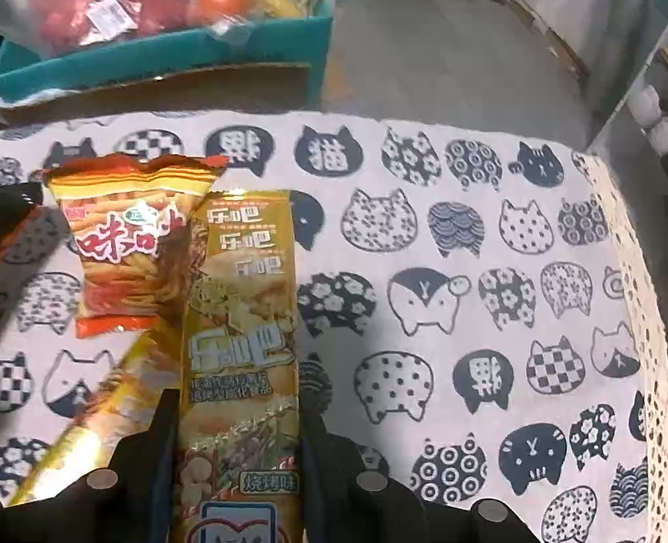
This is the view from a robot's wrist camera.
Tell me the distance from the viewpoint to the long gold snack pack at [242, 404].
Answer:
9.9 cm
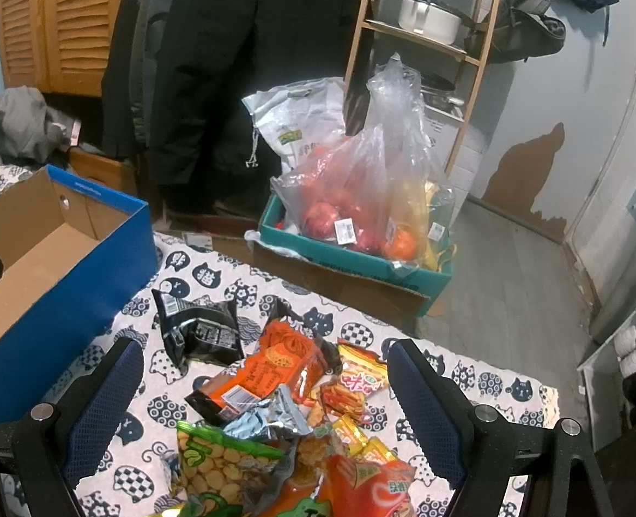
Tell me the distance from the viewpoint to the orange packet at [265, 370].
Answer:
29.8 cm
